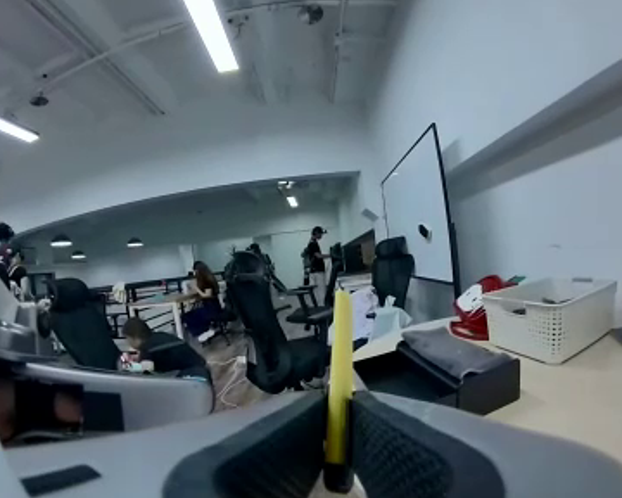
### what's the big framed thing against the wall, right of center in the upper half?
a whiteboard

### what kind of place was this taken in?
It's an indoor office or lab-type workspace with desks and chairs.

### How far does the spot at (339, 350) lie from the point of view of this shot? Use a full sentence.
Along the camera's viewing axis, the spot at (339, 350) is 0.12 m out.

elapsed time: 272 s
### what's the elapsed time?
272 s

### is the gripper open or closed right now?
It looks closed, with the fingers together around a yellow strip.

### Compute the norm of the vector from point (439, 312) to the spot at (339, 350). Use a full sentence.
The distance separating point (439, 312) and the spot at (339, 350) is roughly 2.13 m.

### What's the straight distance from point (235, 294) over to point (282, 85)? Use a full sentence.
A string stretched from point (235, 294) to point (282, 85) would measure 2.81 m.

